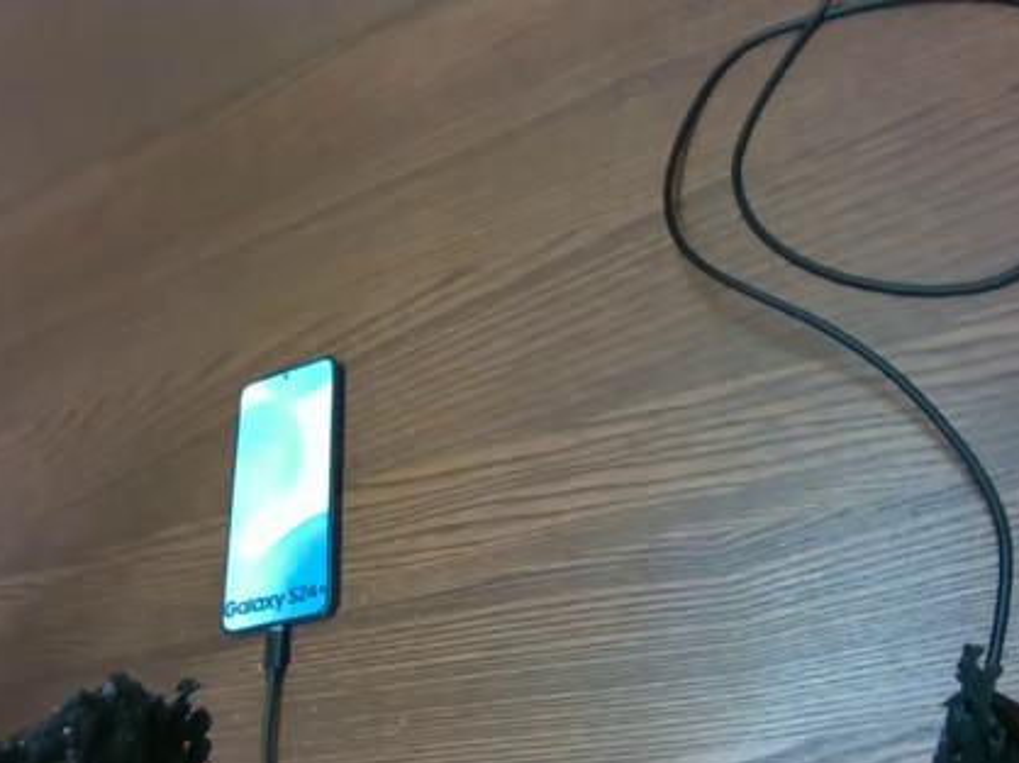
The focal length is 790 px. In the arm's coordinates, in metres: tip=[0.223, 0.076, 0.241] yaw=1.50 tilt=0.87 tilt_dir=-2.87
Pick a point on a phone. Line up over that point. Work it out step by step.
Phone: at (281, 571)
Spot straight below the gripper: (799, 743)
Offset right in the image ≈ -0.267 m
Offset up in the image ≈ 0.087 m
Image right, in the arm's axes = (cos(yaw), sin(yaw)) = (cos(1.50), sin(1.50)) = (0.071, 0.997)
Image up, in the arm's axes = (-sin(yaw), cos(yaw)) = (-0.997, 0.071)
Move = offset right × image right + offset up × image up = -0.267 × (0.071, 0.997) + 0.087 × (-0.997, 0.071) = (-0.106, -0.260) m
New position = tip + move = (0.223, 0.076) + (-0.106, -0.260) = (0.117, -0.184) m
Distance to move = √((-0.106)² + (-0.260)²) = 0.281 m
Lined up to begin with (within 0.02 m)? 0.281 ≥ 0.02, so no
